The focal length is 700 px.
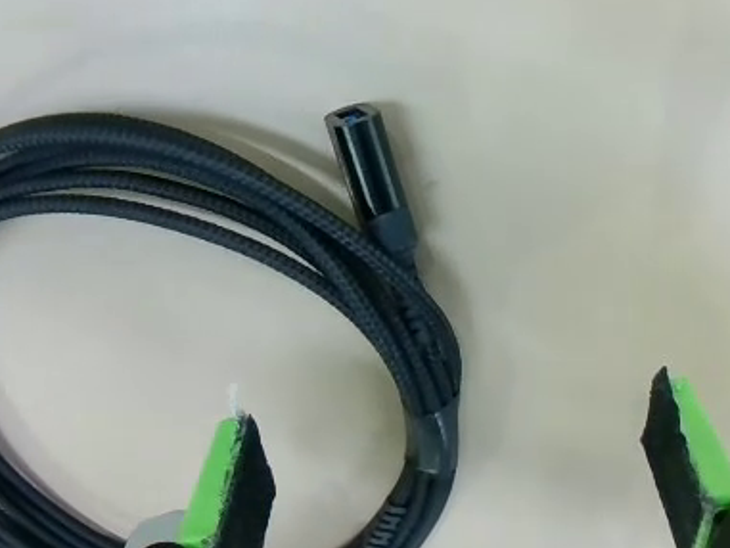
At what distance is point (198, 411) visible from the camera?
186 millimetres

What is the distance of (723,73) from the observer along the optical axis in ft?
0.45

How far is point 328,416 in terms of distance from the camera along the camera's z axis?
184mm

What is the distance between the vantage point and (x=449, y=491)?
178mm

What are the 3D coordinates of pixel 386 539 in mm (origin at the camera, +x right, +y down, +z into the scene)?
(6, 73, 183)

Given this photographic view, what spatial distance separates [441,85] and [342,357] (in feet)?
0.24

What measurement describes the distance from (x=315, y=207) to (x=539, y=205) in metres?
0.05

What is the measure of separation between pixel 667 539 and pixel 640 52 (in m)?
0.15

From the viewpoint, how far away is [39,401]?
19.1 centimetres

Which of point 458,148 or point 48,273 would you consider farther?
point 48,273

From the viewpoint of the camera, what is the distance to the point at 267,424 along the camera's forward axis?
0.19m

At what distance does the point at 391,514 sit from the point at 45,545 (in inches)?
4.63

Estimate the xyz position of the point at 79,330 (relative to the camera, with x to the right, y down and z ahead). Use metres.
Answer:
(-0.077, 0.016, 0.178)

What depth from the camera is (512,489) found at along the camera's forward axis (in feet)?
0.63

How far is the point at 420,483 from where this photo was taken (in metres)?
0.18

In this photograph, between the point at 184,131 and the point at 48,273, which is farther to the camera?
the point at 48,273

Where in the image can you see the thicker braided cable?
(154,181)

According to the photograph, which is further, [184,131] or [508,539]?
[508,539]
